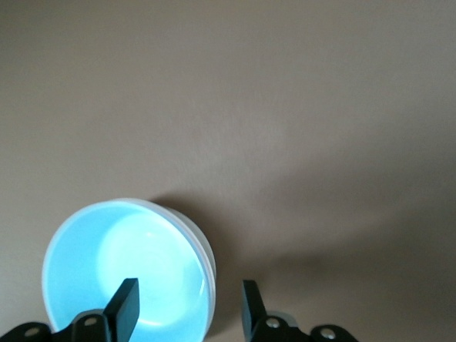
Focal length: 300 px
- is the blue bowl @ (x=114, y=240) on the gripper's right side
- No.
- how far is the blue bowl @ (x=114, y=240) in front of gripper along the direction its pointing
Use meters. No need to be exact. Answer in a sentence.
- The fingertips would draw even with the blue bowl @ (x=114, y=240) after a forward move of 0.07 meters.
